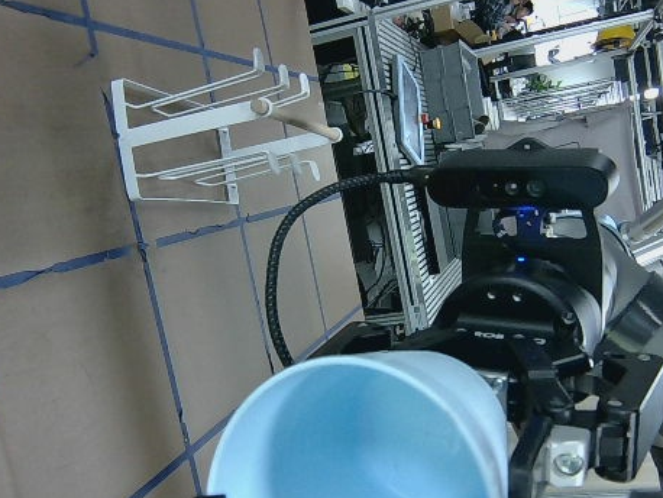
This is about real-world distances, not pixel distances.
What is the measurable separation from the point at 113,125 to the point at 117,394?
0.28 meters

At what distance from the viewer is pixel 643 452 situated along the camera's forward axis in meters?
0.23

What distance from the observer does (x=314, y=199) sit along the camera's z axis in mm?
359

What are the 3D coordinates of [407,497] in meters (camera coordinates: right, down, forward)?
(0.026, 0.084, 0.223)

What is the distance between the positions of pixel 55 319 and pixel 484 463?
54.6cm

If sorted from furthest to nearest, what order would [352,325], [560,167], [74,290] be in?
[74,290] → [352,325] → [560,167]

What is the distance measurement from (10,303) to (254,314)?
1.393ft

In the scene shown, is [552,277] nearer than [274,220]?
Yes

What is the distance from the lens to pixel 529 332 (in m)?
0.29

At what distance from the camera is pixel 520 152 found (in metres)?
0.30

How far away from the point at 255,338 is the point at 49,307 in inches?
15.04

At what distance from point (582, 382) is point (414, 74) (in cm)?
201.2

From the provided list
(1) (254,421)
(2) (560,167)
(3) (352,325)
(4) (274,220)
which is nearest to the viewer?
(1) (254,421)

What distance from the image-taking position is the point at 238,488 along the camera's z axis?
0.602 ft

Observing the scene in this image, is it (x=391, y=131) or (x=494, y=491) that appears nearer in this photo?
(x=494, y=491)

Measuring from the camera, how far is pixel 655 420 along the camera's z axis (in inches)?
9.53

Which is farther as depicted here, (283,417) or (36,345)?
(36,345)

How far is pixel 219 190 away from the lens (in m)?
0.93

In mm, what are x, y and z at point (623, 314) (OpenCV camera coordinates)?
(173, 39, 385)

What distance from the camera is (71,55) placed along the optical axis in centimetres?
68.9

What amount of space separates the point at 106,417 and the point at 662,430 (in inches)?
19.56

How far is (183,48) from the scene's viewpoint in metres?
0.89

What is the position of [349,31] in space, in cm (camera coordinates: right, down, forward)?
(5.1, -59.5, 183.9)
